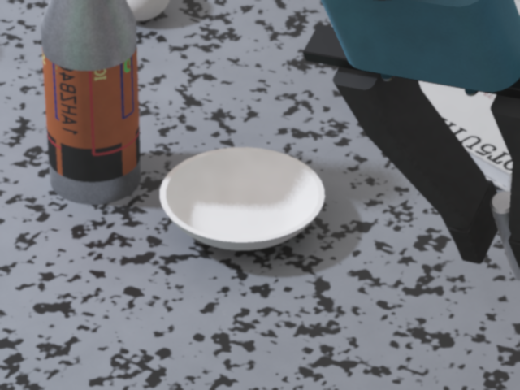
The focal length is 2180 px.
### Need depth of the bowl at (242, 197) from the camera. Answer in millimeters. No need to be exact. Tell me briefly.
Estimated at 1189 mm.

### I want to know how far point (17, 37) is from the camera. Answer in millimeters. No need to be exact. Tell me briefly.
Close to 1333 mm.

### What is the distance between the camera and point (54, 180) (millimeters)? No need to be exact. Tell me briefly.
1195 mm, roughly.

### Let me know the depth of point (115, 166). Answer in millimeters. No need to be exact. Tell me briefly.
Approximately 1180 mm.

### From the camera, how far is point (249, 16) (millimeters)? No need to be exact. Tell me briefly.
Its depth is about 1355 mm.

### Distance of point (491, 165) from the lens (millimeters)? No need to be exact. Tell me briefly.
1206 mm.

